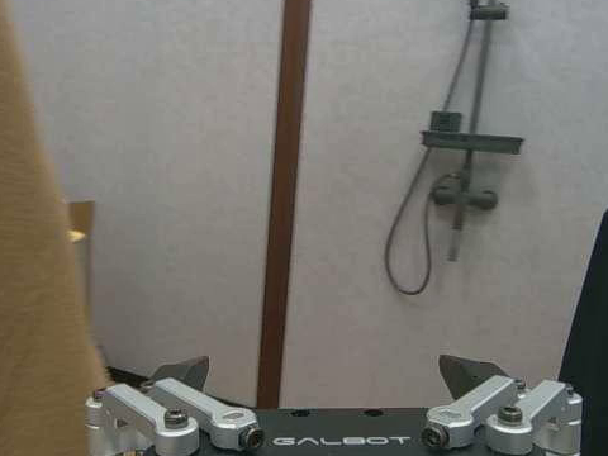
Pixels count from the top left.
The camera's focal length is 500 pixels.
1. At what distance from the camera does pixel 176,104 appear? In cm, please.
188.1 cm
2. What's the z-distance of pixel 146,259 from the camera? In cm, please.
199.0 cm
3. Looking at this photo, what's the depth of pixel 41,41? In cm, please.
208.5 cm
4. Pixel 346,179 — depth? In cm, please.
165.8 cm
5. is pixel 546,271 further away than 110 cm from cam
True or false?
True
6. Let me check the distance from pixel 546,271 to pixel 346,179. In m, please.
0.678 m
